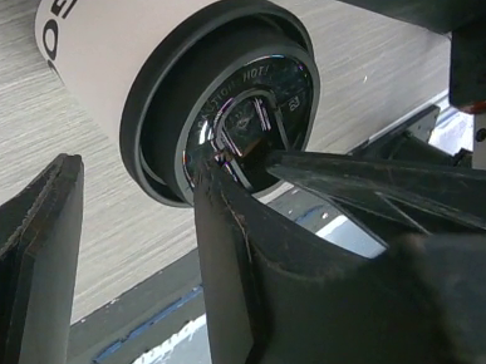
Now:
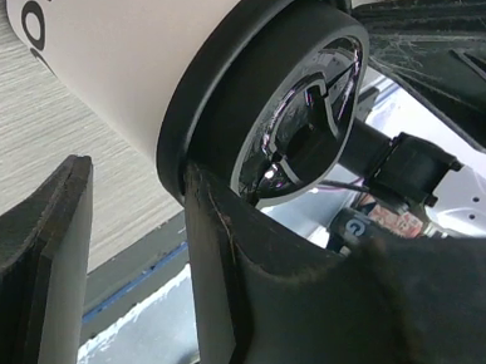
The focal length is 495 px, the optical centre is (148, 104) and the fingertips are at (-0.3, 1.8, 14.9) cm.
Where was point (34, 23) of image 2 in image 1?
[51, 37]
